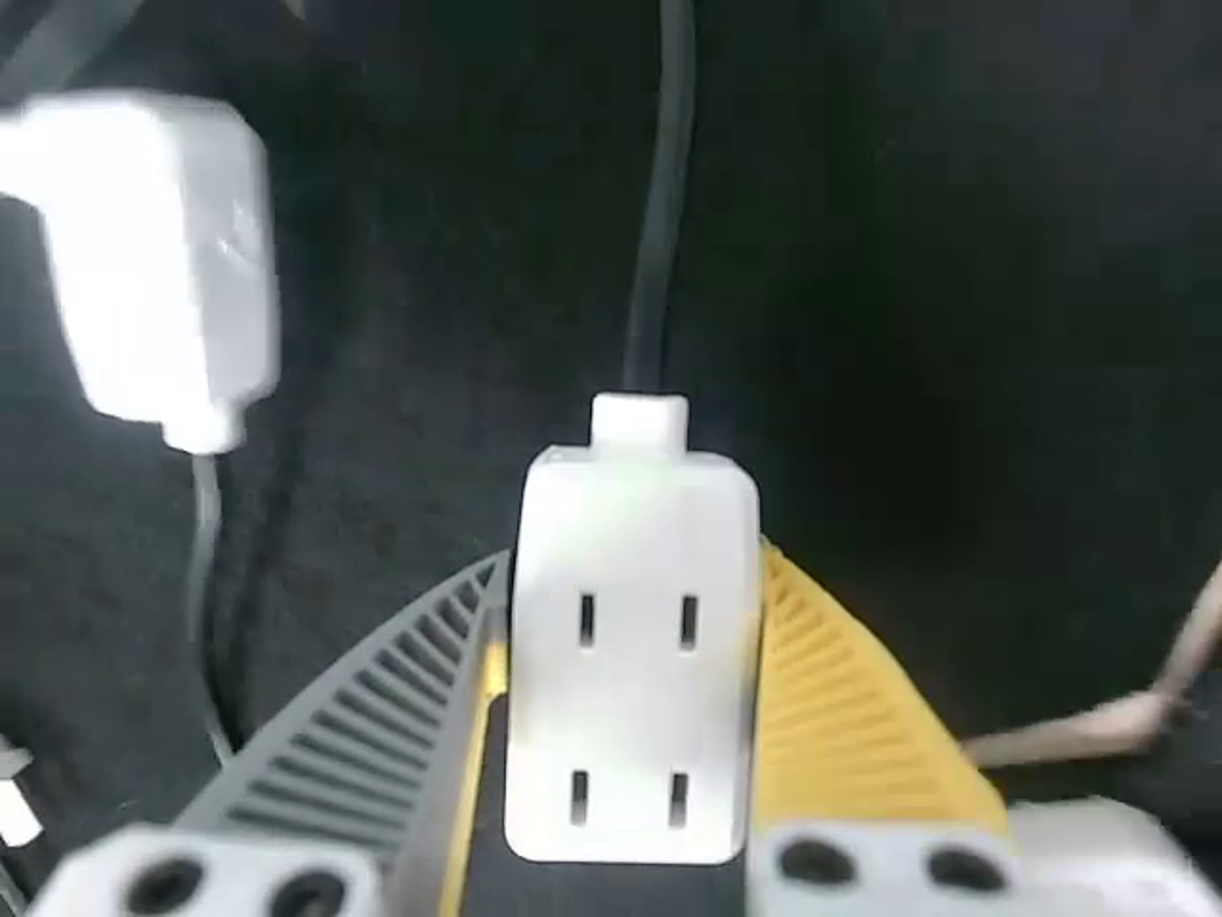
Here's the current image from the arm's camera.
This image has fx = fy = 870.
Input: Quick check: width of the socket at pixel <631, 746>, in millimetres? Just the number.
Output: 33
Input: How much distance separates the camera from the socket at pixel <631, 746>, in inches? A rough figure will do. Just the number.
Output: 5
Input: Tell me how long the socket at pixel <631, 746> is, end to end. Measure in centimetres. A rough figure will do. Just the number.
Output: 6
